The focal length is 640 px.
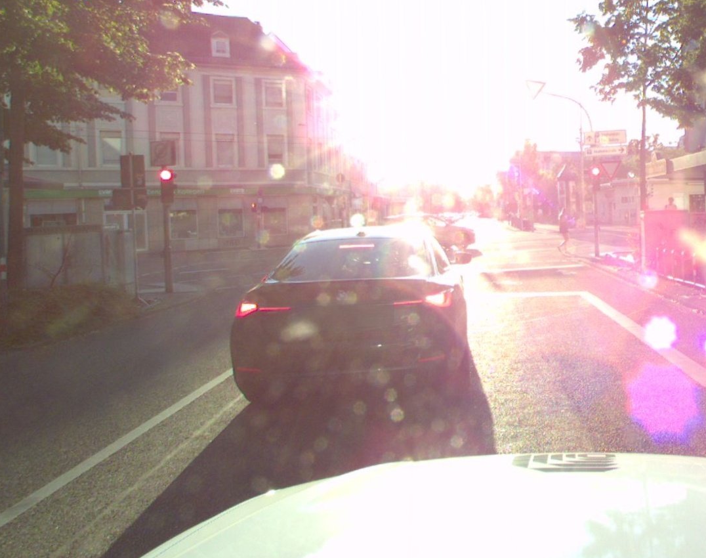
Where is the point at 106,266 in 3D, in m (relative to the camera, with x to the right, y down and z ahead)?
(-4.37, -0.31, 14.34)

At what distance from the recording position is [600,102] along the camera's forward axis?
48.5 ft

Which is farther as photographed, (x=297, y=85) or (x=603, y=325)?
(x=297, y=85)

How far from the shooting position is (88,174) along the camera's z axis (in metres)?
41.5

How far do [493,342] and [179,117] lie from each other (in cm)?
3780

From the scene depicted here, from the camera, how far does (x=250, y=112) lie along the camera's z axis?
42940mm

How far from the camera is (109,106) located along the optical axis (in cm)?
1496

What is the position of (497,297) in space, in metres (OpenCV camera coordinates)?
(2.70, 0.38, 11.76)

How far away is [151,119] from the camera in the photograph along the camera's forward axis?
137ft

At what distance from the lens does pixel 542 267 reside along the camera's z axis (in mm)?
17762

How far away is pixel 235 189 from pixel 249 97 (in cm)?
581

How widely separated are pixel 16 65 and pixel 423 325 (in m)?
10.2

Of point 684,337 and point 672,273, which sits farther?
point 672,273

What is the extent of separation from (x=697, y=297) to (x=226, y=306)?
29.6ft

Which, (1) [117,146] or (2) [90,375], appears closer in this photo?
(2) [90,375]

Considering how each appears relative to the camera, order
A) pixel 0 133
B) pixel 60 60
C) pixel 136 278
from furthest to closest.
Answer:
pixel 136 278
pixel 0 133
pixel 60 60

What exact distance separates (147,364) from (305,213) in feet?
119

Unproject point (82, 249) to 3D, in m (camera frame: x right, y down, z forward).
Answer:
(-4.76, -0.63, 14.27)

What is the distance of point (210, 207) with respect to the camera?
42943mm

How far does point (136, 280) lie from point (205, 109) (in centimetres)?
2997

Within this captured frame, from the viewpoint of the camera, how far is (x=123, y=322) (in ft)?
42.4

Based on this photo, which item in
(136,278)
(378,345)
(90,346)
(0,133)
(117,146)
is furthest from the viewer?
(117,146)

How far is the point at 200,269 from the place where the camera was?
25.8 m
